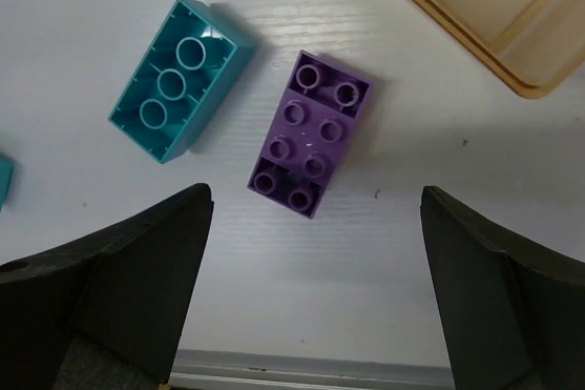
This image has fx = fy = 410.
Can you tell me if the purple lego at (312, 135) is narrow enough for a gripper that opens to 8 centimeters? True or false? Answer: true
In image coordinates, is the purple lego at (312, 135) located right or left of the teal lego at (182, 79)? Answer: right
